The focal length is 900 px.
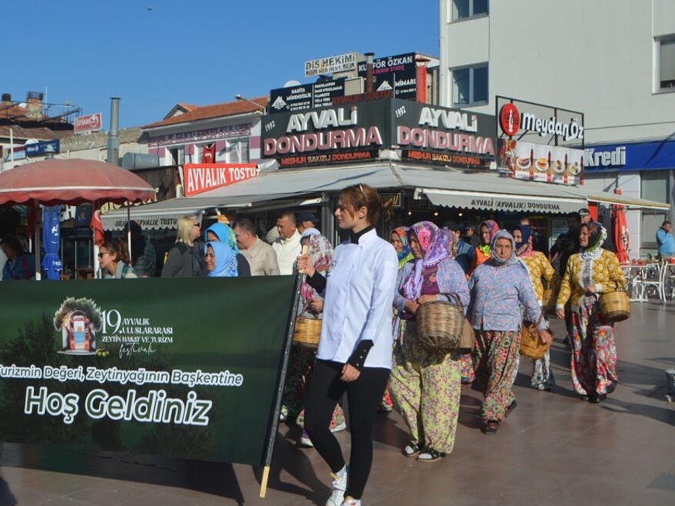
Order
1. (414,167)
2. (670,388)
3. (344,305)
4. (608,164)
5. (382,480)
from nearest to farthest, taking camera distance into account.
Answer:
(344,305)
(382,480)
(670,388)
(414,167)
(608,164)

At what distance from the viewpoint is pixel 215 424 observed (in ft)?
18.2

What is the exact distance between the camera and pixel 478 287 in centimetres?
787

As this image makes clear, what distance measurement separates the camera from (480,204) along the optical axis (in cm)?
1535

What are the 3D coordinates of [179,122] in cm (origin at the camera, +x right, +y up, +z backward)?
(-697, 577, -3921)

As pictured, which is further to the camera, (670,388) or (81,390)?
(670,388)

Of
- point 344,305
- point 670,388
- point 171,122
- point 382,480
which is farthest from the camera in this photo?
point 171,122

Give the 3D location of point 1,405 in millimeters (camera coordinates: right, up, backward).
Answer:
(-2301, -1045, -6091)

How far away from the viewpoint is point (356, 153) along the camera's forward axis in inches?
701

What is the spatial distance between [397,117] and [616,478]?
11884mm

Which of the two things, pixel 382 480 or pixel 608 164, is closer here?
pixel 382 480

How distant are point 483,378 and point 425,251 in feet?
5.22

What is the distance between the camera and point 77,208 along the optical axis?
69.6 ft

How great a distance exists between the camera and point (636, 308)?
19.8m

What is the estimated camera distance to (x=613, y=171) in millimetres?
27229

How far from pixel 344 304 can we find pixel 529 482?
2013 millimetres

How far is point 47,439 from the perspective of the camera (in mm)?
6005

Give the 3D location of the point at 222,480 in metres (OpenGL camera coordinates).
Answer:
(-0.79, -1.55, -6.16)

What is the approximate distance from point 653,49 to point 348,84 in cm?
1094

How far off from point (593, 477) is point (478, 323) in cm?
194

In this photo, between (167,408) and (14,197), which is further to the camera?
(14,197)

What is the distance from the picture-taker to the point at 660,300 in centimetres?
2157

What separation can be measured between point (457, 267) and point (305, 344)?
127cm
